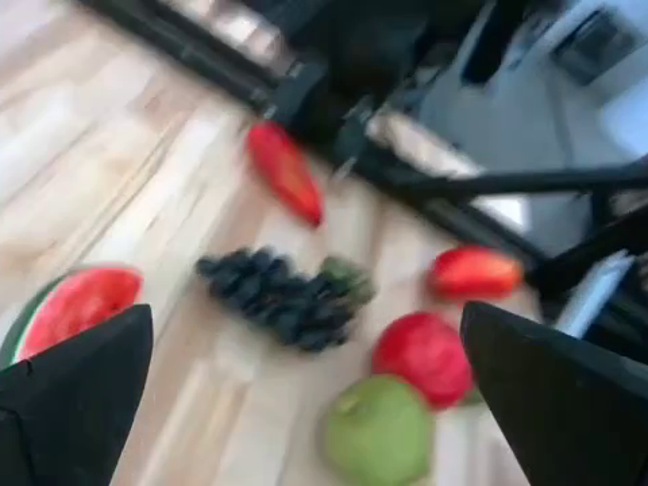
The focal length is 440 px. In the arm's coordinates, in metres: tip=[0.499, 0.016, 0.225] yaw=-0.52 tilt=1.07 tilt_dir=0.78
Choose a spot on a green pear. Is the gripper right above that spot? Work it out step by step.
Green pear: pixel (378, 420)
Spot straight below the gripper: (127, 476)
Error right in the image ≈ 0.151 m
Error up in the image ≈ 0.036 m
Image right, in the arm's axes = (cos(yaw), sin(yaw)) = (cos(-0.52), sin(-0.52)) = (0.868, -0.497)
Image up, in the arm's axes = (-sin(yaw), cos(yaw)) = (0.497, 0.868)
Move = error right * image right + error up * image up = 0.151 * (0.868, -0.497) + 0.036 * (0.497, 0.868) = (0.149, -0.044) m
Goal = tip + move = (0.499, 0.016) + (0.149, -0.044) = (0.648, -0.028) m
Length of the move = sqrt(0.149^2 + (-0.044)^2) = 0.155 m
Lined up (within 0.02 m)? 0.155 >= 0.02, so no
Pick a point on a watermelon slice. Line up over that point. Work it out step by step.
Watermelon slice: pixel (91, 294)
Spot straight below the gripper: (127, 476)
Error right in the image ≈ -0.049 m
Error up in the image ≈ 0.100 m
Image right, in the arm's axes = (cos(yaw), sin(yaw)) = (cos(-0.52), sin(-0.52)) = (0.868, -0.497)
Image up, in the arm's axes = (-sin(yaw), cos(yaw)) = (0.497, 0.868)
Move = error right * image right + error up * image up = -0.049 * (0.868, -0.497) + 0.100 * (0.497, 0.868) = (0.007, 0.111) m
Goal = tip + move = (0.499, 0.016) + (0.007, 0.111) = (0.506, 0.127) m
Length of the move = sqrt(0.007^2 + 0.111^2) = 0.111 m
Lined up before the move (within 0.02 m)? 0.111 >= 0.02, so no
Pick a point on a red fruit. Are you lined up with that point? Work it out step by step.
Red fruit: pixel (277, 154)
Spot straight below the gripper: (127, 476)
Error right in the image ≈ 0.088 m
Error up in the image ≈ 0.298 m
Image right, in the arm's axes = (cos(yaw), sin(yaw)) = (cos(-0.52), sin(-0.52)) = (0.868, -0.497)
Image up, in the arm's axes = (-sin(yaw), cos(yaw)) = (0.497, 0.868)
Move = error right * image right + error up * image up = 0.088 * (0.868, -0.497) + 0.298 * (0.497, 0.868) = (0.224, 0.215) m
Goal = tip + move = (0.499, 0.016) + (0.224, 0.215) = (0.723, 0.231) m
Length of the move = sqrt(0.224^2 + 0.215^2) = 0.310 m
Lined up (within 0.02 m)? 0.310 >= 0.02, so no
